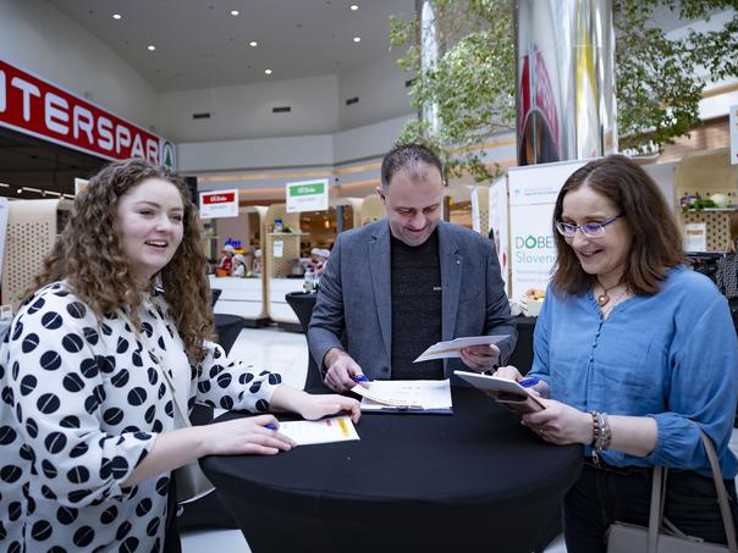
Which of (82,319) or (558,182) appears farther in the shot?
(558,182)

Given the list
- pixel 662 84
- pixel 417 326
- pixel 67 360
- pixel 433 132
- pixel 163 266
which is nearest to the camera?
pixel 67 360

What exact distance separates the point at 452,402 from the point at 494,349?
28 centimetres

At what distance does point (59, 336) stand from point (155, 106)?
58.5ft

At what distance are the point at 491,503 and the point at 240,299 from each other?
30.5 feet

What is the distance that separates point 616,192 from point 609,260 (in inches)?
6.6

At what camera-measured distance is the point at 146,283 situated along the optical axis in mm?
1325

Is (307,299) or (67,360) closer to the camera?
(67,360)

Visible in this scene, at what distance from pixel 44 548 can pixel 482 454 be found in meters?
0.95

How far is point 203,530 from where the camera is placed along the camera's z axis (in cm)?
268

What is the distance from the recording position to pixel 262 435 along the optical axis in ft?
3.54

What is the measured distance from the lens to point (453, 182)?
596 inches

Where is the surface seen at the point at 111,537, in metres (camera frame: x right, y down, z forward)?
(-0.57, 0.58, 1.16)

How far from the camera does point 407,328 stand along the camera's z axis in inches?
77.5

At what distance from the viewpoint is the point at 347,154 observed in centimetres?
1585

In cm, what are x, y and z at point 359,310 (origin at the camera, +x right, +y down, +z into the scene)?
(-4, 13, 199)

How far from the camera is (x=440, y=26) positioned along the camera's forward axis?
813 centimetres

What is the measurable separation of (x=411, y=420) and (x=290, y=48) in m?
14.7

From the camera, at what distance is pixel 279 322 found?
954 centimetres

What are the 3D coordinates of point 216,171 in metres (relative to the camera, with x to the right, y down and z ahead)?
(-4.88, -3.37, 16.80)

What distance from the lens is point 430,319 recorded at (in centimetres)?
198

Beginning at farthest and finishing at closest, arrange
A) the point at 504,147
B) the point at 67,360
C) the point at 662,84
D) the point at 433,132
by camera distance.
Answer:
the point at 504,147, the point at 433,132, the point at 662,84, the point at 67,360

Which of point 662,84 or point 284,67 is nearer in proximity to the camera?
point 662,84
